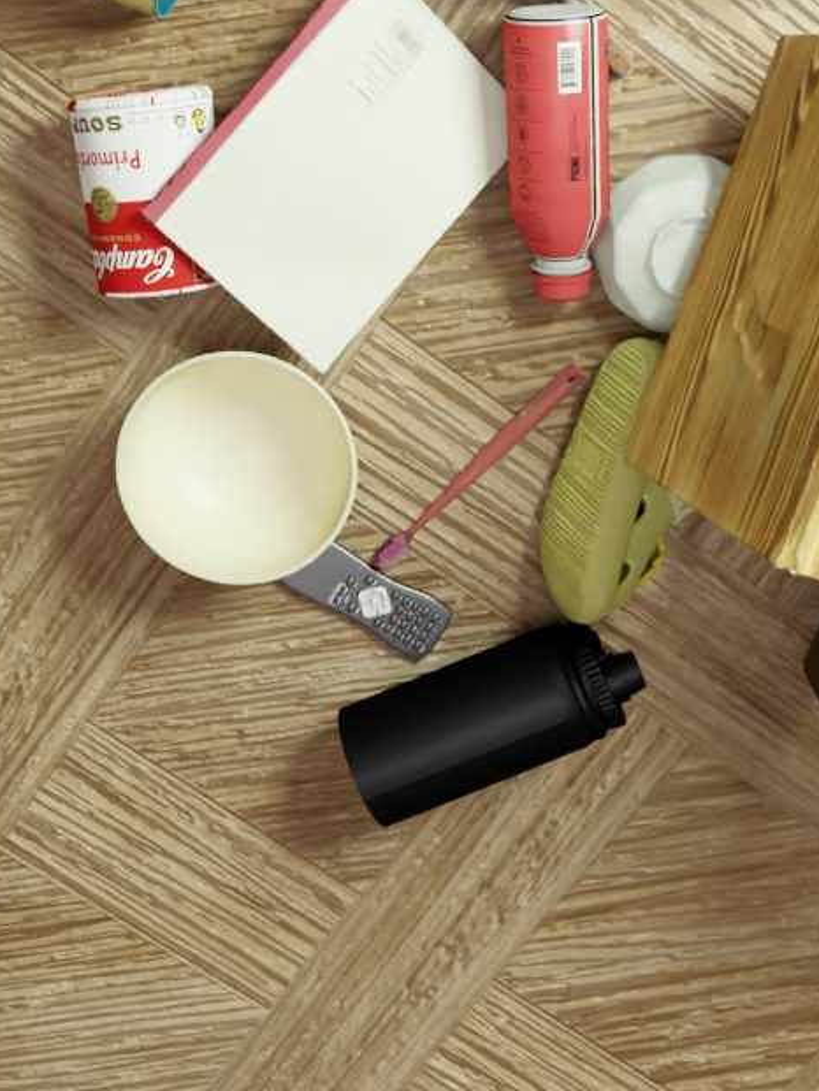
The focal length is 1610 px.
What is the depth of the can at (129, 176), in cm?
98.5
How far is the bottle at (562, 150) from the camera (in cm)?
99.1
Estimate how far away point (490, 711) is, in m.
1.040
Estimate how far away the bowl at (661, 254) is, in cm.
101.3
